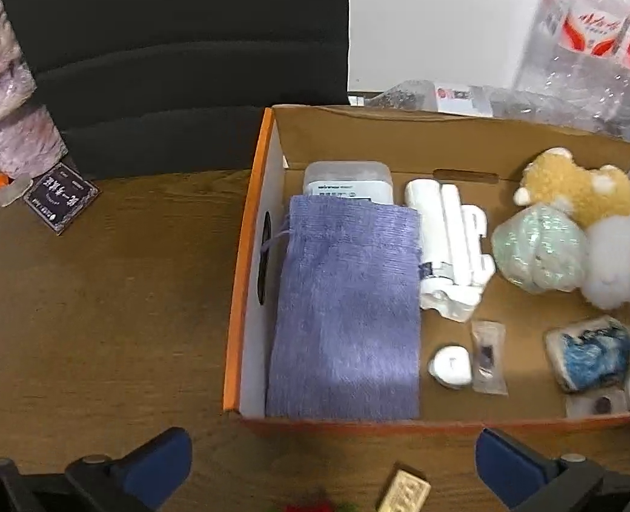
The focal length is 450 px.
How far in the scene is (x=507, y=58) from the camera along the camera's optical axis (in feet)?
1.316

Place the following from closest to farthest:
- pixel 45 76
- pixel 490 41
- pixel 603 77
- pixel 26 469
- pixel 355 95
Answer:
pixel 26 469
pixel 45 76
pixel 603 77
pixel 490 41
pixel 355 95

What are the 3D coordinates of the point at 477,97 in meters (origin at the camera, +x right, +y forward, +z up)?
(0.132, 0.344, 0.135)

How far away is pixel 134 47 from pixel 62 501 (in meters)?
0.308

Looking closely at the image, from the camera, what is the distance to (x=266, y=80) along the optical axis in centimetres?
31.8

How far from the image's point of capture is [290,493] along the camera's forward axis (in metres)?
0.254

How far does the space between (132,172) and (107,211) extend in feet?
0.142

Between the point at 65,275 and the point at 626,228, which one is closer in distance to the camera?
the point at 626,228

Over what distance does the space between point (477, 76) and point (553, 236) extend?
0.755 ft

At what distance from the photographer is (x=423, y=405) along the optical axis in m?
0.278

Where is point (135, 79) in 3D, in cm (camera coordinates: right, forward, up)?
(-13.8, 31.4, 14.1)

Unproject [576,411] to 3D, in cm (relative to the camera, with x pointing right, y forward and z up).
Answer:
(18.2, 26.3, -10.3)

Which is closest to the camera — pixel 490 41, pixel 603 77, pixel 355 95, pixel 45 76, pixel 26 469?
pixel 26 469

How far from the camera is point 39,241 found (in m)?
0.369

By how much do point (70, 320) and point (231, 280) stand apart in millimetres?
138

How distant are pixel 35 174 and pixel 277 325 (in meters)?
0.327

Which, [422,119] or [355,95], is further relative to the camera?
[355,95]

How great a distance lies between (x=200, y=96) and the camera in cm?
33.2

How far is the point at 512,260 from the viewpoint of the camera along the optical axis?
0.973 feet

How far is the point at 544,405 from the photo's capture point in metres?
0.271

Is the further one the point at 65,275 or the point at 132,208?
the point at 132,208

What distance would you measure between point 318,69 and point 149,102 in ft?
0.449

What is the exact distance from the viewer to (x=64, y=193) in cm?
39.1
